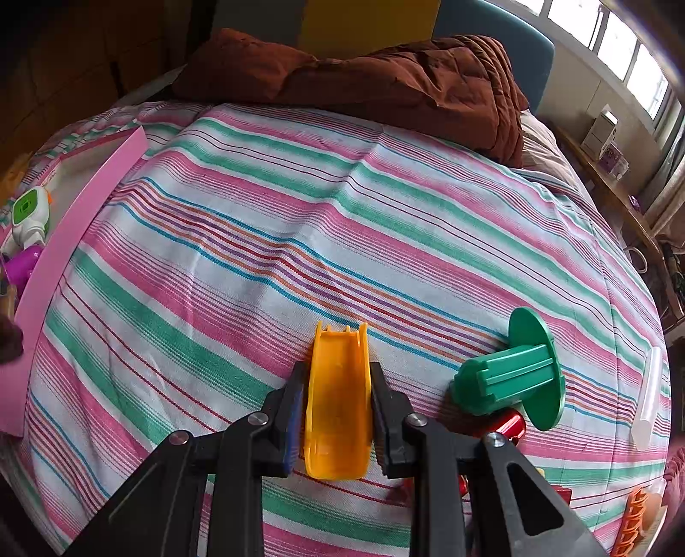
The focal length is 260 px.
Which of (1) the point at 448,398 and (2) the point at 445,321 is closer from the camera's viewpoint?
(1) the point at 448,398

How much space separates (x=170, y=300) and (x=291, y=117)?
22.7cm

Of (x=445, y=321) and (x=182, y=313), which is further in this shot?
(x=445, y=321)

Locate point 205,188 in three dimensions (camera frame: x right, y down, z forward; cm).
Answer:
(-9.9, -8.3, 16.7)

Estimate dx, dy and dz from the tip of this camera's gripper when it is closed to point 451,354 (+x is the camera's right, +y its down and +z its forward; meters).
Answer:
(0.063, -0.005, 0.005)

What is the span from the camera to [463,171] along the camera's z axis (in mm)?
222

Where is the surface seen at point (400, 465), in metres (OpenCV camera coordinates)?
(0.019, 0.048, 0.063)

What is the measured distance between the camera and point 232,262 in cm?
14.2

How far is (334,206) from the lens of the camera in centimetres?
16.8

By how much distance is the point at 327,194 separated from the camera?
177 millimetres

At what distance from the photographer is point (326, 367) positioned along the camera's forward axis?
0.10 metres

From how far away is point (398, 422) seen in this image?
0.08 meters

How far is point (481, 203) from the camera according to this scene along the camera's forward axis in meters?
0.20

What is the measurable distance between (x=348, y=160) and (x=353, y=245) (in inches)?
3.73

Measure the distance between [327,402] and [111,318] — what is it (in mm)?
133

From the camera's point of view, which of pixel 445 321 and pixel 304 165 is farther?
pixel 304 165

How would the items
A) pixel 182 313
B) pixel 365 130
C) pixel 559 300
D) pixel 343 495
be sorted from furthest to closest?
1. pixel 365 130
2. pixel 559 300
3. pixel 182 313
4. pixel 343 495

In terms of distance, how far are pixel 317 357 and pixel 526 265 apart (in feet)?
0.61

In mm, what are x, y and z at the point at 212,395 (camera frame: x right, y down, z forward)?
(-58, 45, 107)

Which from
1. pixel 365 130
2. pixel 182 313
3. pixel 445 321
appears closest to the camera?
pixel 182 313

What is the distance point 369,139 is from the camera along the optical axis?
0.733ft

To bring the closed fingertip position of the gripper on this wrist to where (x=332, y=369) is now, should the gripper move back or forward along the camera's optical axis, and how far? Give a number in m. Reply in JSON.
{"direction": "back", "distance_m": 0.025}

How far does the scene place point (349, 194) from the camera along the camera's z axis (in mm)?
179

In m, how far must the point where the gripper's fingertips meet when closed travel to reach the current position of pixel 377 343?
0.02

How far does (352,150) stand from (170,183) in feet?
0.52

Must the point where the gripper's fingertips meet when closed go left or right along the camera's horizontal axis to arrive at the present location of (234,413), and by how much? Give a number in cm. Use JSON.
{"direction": "left", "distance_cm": 4.8}
